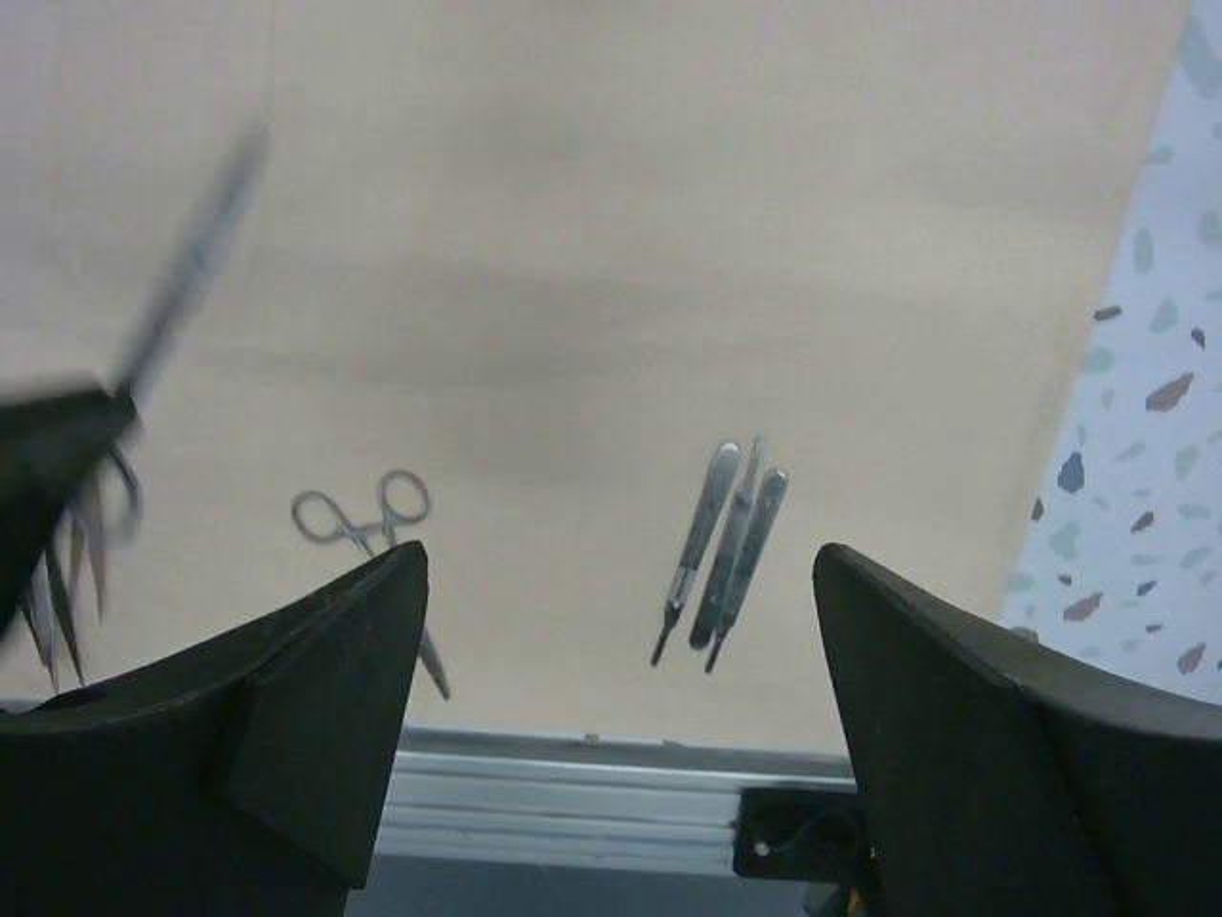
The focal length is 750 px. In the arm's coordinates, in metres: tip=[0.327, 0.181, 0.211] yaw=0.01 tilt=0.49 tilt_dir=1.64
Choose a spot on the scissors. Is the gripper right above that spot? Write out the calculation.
Scissors: at (346, 530)
Going straight down, the gripper lands at: (638, 342)
Offset right in the picture: about -0.146 m
Offset up in the picture: about -0.097 m
Picture right, in the arm's axes = (cos(yaw), sin(yaw)) = (cos(0.01), sin(0.01)) = (1.000, 0.010)
Picture up, in the arm's axes = (-sin(yaw), cos(yaw)) = (-0.010, 1.000)
Move = offset right * picture right + offset up * picture up = -0.146 * (1.000, 0.010) + (-0.097) * (-0.010, 1.000) = (-0.145, -0.098) m
Target = tip + move = (0.327, 0.181) + (-0.145, -0.098) = (0.182, 0.083) m
Length of the move = sqrt((-0.145)^2 + (-0.098)^2) = 0.175 m
Lined up (within 0.02 m)? 0.175 >= 0.02, so no
